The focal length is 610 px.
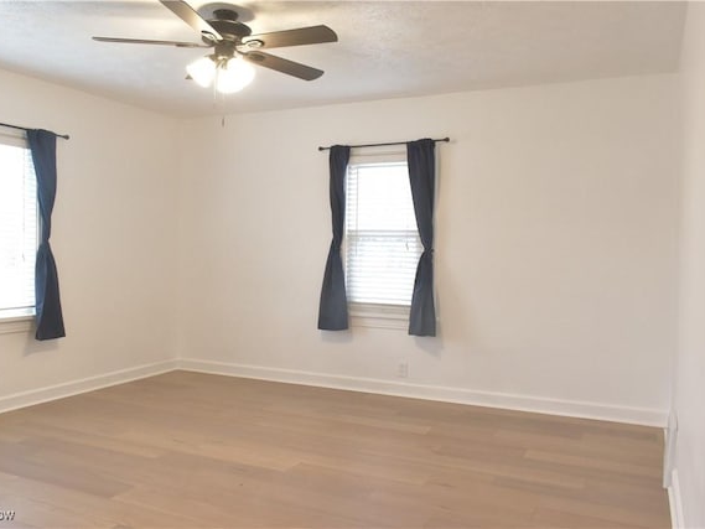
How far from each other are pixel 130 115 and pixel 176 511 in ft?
12.6

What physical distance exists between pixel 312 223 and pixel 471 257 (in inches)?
58.3

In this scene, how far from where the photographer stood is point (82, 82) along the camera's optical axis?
473cm

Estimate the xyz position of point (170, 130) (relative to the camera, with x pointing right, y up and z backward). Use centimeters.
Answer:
(-179, 131, -595)

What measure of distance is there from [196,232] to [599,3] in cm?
421

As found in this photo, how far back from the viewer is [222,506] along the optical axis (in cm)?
288

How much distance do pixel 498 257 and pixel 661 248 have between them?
113cm

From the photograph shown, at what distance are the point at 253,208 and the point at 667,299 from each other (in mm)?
3562

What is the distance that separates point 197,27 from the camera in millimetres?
3040

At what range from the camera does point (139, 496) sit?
2969 mm

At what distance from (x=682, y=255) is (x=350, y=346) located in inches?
110

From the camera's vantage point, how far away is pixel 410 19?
11.0 feet

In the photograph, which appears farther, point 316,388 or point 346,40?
point 316,388

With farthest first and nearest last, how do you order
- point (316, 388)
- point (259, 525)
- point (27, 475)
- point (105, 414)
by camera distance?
point (316, 388) → point (105, 414) → point (27, 475) → point (259, 525)

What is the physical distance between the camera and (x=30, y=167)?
15.3 feet

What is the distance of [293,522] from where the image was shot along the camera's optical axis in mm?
2730

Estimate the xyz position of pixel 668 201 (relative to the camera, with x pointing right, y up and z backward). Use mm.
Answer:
(2205, 441, -4289)

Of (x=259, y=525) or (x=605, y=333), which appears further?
(x=605, y=333)

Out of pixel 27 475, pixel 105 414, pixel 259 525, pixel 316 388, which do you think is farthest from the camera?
pixel 316 388

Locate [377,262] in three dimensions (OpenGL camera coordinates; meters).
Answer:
(0.21, 0.02, -5.27)

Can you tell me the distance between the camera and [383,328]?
207 inches

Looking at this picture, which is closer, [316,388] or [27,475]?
[27,475]

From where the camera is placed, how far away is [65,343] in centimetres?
497
